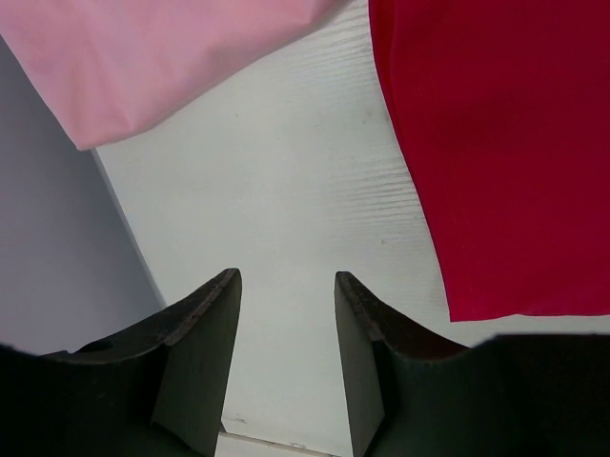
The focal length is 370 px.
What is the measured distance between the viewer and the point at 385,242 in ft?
0.812

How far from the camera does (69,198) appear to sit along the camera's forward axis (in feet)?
1.113

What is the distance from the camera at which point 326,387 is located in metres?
0.336

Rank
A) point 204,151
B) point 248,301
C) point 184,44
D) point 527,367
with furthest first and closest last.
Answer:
point 248,301
point 204,151
point 184,44
point 527,367

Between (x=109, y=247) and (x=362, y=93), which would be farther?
(x=109, y=247)

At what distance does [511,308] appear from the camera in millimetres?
227

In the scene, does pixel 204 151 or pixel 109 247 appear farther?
pixel 109 247

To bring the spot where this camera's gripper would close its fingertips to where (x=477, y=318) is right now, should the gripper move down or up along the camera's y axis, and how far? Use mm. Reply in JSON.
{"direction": "down", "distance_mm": 37}

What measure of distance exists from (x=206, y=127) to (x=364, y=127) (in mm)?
111

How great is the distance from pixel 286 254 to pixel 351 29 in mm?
157

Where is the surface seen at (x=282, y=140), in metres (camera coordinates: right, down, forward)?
(-0.012, -0.061, 0.242)

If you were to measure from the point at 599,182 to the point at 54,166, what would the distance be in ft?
1.299

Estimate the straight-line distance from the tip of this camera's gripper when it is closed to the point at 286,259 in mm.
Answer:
136

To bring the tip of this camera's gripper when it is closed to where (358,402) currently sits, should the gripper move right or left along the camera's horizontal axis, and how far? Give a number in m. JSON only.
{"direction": "right", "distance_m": 0.020}

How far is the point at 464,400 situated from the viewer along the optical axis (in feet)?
0.140

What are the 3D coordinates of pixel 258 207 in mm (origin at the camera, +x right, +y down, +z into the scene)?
(-31, -20, 273)

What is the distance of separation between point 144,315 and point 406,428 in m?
0.380

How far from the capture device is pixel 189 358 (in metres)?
0.087

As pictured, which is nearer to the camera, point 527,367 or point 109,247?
point 527,367

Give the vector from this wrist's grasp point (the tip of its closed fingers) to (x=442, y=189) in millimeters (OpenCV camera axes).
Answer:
(86, -42, 62)

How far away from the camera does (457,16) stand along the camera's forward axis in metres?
0.166

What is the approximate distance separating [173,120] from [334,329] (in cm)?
20.1

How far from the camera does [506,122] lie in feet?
0.595

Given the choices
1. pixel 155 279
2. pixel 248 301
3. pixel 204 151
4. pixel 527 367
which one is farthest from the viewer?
pixel 155 279

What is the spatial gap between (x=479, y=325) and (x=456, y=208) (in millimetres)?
89

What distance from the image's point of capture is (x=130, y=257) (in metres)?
0.358

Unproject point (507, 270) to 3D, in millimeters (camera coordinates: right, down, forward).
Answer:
(122, 21, 217)
